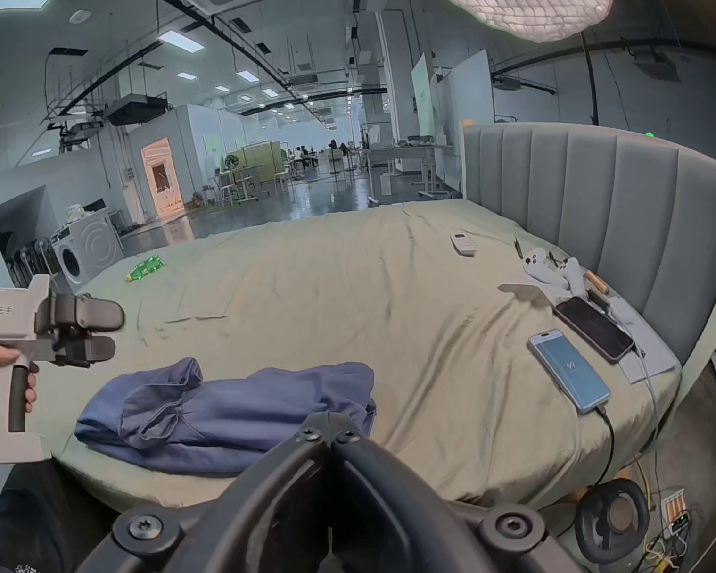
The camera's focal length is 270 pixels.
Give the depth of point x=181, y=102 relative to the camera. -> 5.21 m.
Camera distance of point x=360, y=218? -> 1.03 m.
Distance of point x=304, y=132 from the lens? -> 6.56 m.
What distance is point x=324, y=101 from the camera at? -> 6.22 m.
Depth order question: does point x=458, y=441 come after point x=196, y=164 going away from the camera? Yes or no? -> No.
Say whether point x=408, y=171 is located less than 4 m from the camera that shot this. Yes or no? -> No.
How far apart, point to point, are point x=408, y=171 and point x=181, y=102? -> 6.48 m.
